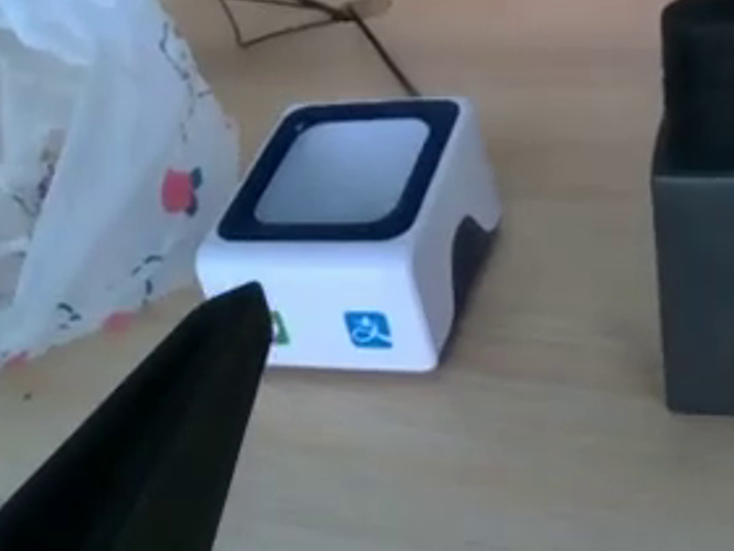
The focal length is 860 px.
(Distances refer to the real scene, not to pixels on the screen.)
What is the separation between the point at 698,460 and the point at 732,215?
0.323 feet

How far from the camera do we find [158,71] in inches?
17.81

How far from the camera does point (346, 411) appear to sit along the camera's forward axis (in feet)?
1.193

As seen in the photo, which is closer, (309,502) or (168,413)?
(168,413)

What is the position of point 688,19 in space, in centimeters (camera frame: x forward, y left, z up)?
(22.6, -8.8, 7.0)

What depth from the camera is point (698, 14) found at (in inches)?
8.91

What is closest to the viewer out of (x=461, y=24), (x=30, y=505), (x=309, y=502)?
(x=30, y=505)

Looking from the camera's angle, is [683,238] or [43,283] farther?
[43,283]

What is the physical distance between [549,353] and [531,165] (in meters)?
0.141

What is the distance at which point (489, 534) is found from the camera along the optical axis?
0.295m

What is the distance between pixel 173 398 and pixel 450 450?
241 mm

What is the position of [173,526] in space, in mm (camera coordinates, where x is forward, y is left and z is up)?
(93, 20, -27)

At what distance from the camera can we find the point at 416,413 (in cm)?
34.8

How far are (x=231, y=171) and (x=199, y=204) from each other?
3.5 cm

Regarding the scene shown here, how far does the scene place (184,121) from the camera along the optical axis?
46.7 centimetres

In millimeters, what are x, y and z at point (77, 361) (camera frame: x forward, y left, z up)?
(446, 136, -43)

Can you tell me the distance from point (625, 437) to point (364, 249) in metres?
0.120

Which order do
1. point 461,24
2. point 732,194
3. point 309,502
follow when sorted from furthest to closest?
point 461,24
point 309,502
point 732,194

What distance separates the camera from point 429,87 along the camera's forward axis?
1.833 ft

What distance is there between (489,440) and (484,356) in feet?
0.145

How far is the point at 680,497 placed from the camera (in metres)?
0.277

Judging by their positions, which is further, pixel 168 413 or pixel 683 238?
pixel 683 238

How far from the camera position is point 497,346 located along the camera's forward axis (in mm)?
360
